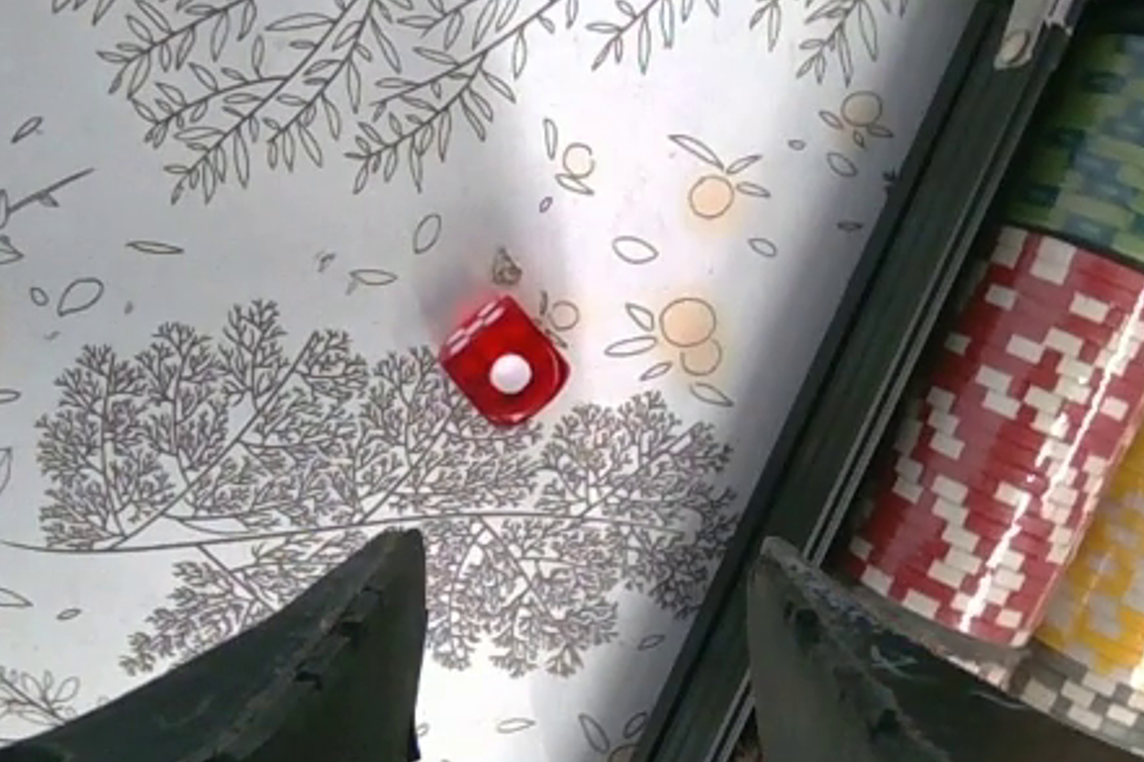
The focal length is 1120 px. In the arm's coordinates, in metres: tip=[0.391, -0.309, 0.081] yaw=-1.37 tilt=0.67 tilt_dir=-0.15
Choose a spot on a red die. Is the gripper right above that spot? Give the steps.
Red die: pixel (504, 364)
Spot straight below the gripper: (491, 429)
Offset right in the picture ~ -0.001 m
Offset up in the picture ~ 0.016 m
Picture right, in the arm's axes = (cos(yaw), sin(yaw)) = (cos(-1.37), sin(-1.37)) = (0.199, -0.980)
Picture up, in the arm's axes = (-sin(yaw), cos(yaw)) = (0.980, 0.199)
Move = offset right * picture right + offset up * picture up = -0.001 * (0.199, -0.980) + 0.016 * (0.980, 0.199) = (0.015, 0.004) m
Target = tip + move = (0.391, -0.309) + (0.015, 0.004) = (0.406, -0.305) m
Length of the move = sqrt(0.015**2 + 0.004**2) = 0.016 m
Lined up (within 0.02 m)? 0.016 < 0.02, so yes
